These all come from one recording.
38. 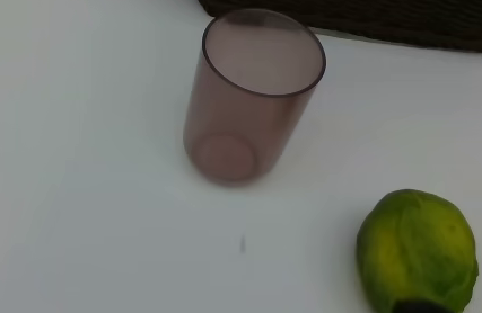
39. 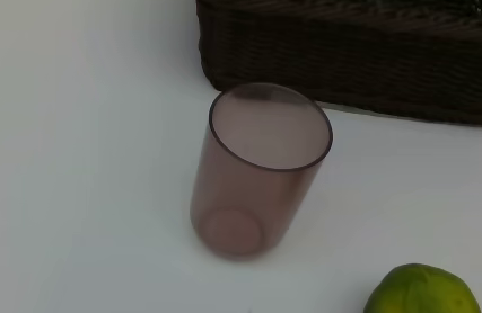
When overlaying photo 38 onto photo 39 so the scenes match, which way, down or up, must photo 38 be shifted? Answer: Down
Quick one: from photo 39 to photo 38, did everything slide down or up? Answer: Up
